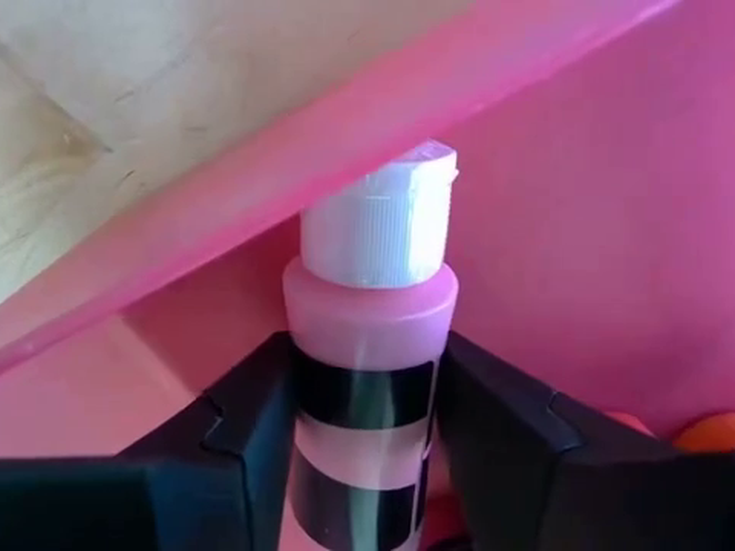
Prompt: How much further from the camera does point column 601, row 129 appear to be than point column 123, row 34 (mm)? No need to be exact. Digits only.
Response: 24

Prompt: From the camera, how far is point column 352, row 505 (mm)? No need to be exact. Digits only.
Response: 95

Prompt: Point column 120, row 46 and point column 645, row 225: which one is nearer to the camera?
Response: point column 120, row 46

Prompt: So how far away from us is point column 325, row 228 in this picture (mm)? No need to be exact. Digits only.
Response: 82

